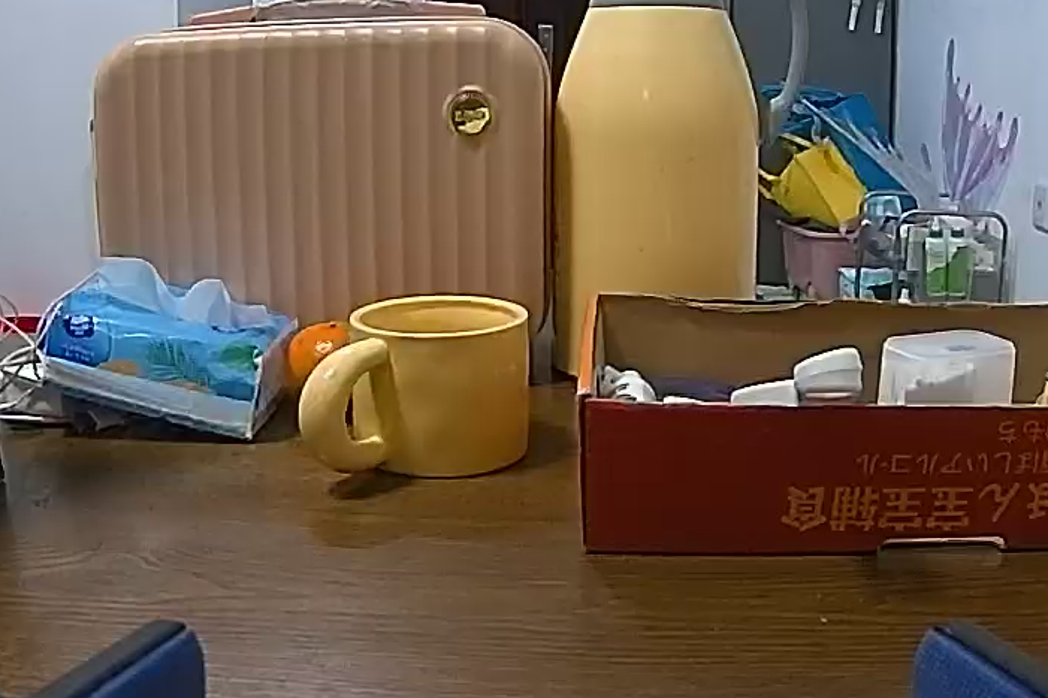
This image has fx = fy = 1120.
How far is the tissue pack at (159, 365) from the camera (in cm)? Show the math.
True span ≈ 7.8 cm
Opposite edges: (146, 415), (182, 286)
Span in pixels = √((182 − 146)² + (415 − 286)²) = 134 px
Depth = focal length × true span ÷ span in pixels = 1120 × 7.8 ÷ 134 = 65.2 cm
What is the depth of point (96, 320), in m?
0.60
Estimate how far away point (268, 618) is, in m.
0.42
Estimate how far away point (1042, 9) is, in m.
2.01
